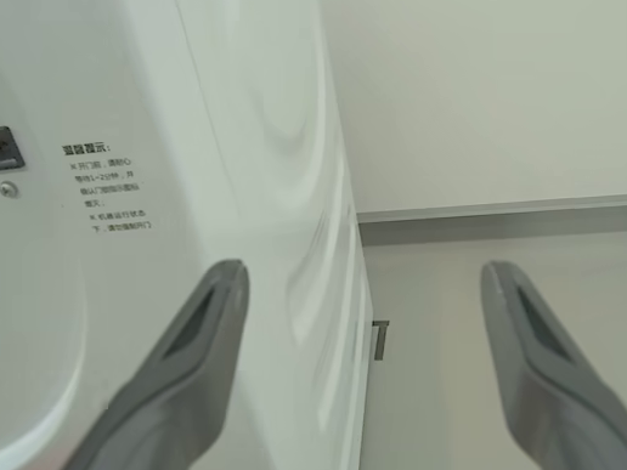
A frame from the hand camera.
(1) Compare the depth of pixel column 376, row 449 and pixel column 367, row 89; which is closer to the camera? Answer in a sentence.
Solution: For pixel column 376, row 449 versus pixel column 367, row 89, closer to the camera is pixel column 376, row 449.
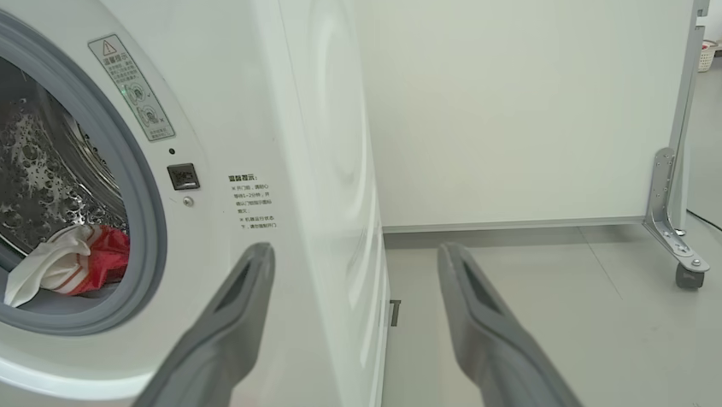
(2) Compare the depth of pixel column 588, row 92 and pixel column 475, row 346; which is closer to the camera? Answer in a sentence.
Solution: For pixel column 588, row 92 versus pixel column 475, row 346, closer to the camera is pixel column 475, row 346.
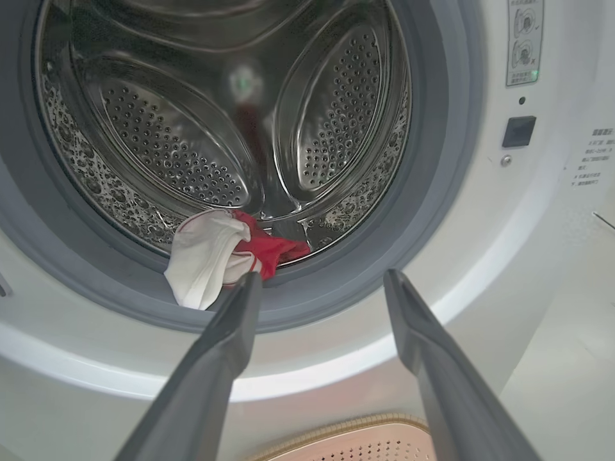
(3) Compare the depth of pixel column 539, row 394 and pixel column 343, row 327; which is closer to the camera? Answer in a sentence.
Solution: For pixel column 539, row 394 versus pixel column 343, row 327, closer to the camera is pixel column 343, row 327.
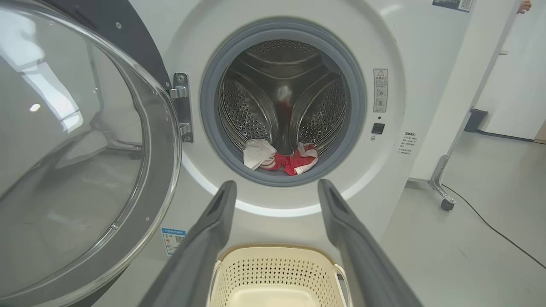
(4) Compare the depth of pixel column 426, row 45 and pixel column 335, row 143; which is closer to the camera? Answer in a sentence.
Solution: For pixel column 426, row 45 versus pixel column 335, row 143, closer to the camera is pixel column 426, row 45.
